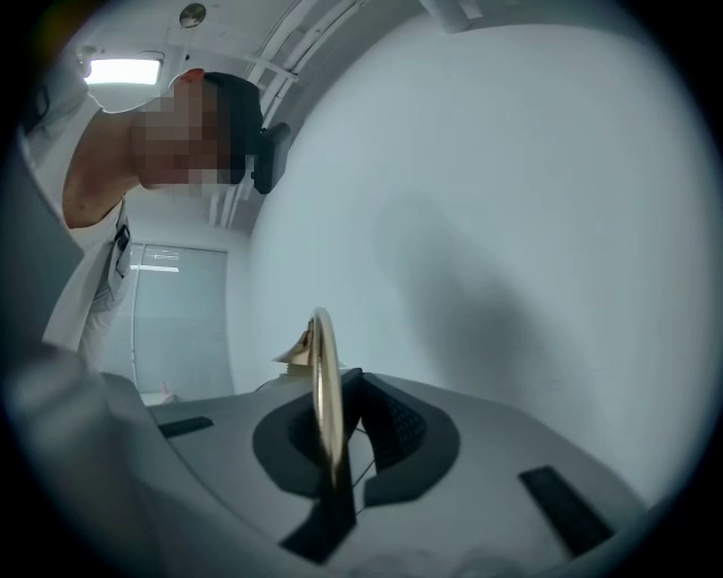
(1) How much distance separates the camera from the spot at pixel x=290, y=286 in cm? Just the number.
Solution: 88.4
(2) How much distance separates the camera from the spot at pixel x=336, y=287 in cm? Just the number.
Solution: 59.6
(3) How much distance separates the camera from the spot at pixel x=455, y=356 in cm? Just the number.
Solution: 31.1
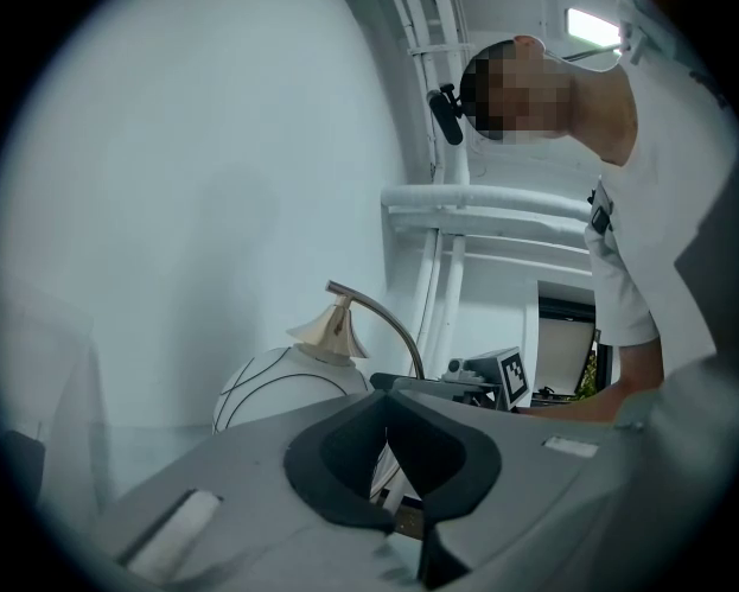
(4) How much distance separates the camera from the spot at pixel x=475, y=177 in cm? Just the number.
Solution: 140.5
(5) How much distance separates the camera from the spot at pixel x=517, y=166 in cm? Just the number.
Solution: 126.7
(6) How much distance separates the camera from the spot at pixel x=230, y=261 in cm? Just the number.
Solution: 40.3
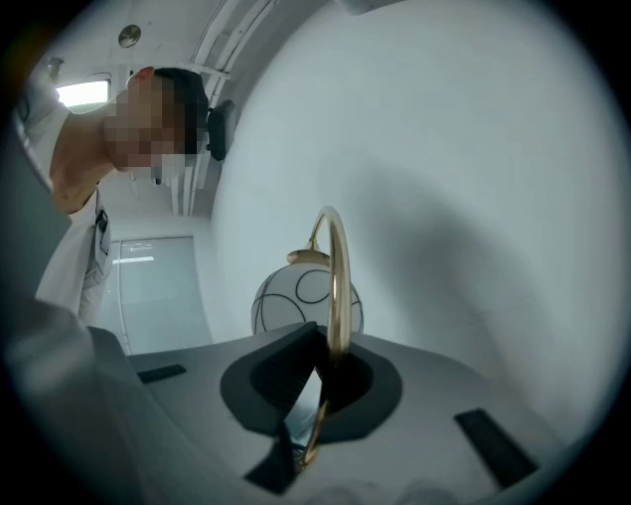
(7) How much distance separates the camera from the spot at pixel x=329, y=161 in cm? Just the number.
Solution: 41.5
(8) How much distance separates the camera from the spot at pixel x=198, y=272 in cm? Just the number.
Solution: 174.4
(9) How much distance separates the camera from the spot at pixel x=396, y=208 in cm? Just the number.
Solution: 29.9
